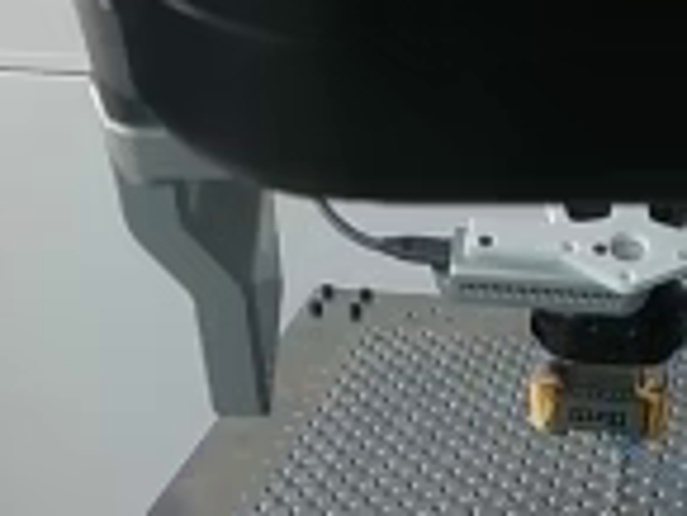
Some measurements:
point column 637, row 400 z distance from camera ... 0.68 m
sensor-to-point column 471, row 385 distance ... 0.94 m
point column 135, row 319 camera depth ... 1.75 m
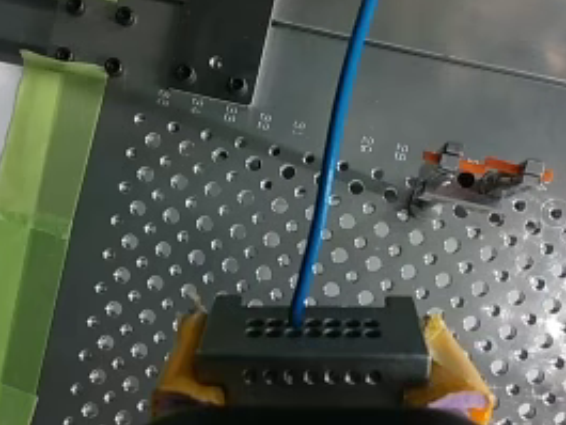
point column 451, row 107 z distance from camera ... 0.36 m
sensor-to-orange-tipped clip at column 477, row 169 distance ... 0.20 m
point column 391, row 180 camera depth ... 0.36 m
